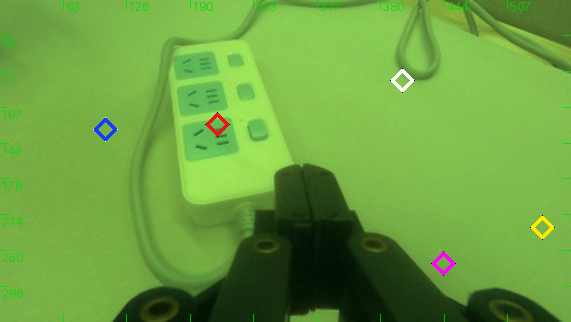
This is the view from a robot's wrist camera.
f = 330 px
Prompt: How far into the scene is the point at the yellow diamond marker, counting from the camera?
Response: approx. 22.3 centimeters

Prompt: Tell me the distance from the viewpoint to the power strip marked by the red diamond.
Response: approx. 22.3 centimeters

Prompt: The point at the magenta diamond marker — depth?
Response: approx. 20.2 centimeters

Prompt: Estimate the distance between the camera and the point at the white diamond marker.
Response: approx. 31.1 centimeters

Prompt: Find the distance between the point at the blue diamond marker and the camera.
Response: approx. 25.4 centimeters

